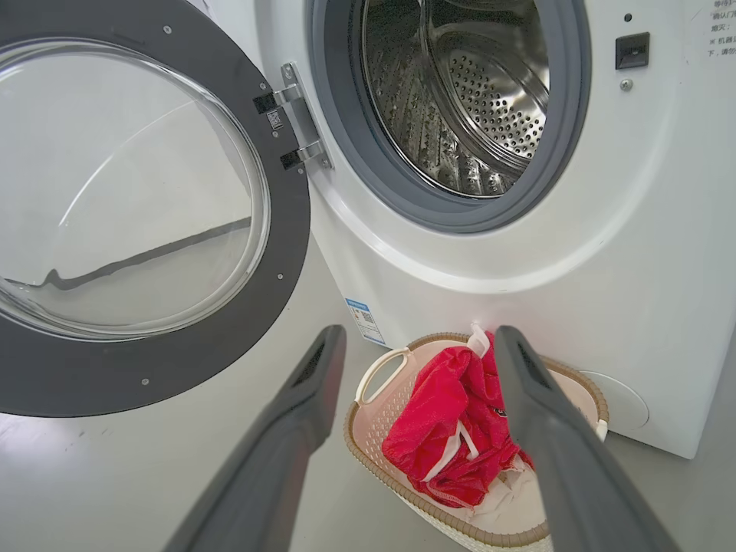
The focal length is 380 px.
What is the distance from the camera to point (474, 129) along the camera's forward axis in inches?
27.92

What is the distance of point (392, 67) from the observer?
0.599 meters

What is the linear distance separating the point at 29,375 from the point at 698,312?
0.640 m

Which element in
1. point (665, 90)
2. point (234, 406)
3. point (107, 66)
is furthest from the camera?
point (234, 406)

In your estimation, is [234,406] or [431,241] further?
[234,406]

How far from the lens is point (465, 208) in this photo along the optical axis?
46.4 cm

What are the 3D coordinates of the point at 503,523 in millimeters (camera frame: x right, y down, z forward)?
(160, 294, 432)

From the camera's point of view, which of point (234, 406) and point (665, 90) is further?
point (234, 406)

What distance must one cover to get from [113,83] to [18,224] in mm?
169

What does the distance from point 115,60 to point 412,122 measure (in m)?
0.411

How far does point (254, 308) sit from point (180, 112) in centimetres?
26.2

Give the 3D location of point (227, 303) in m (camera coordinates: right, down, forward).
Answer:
(-0.188, 0.037, 0.530)

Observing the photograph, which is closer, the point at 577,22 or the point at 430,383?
the point at 577,22

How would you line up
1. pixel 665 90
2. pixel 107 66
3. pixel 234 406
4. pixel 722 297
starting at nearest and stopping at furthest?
pixel 665 90
pixel 722 297
pixel 107 66
pixel 234 406

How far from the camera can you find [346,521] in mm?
526

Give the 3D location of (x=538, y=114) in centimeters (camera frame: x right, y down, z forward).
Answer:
(30.4, -28.9, 64.5)

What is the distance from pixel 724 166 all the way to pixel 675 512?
390 mm

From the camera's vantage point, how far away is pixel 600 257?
0.335 m

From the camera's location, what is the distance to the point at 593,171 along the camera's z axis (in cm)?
31.3

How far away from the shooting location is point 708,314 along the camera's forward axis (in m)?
0.295

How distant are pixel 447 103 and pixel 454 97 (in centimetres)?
1.7

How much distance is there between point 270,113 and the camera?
504 millimetres

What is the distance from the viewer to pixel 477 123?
705 millimetres
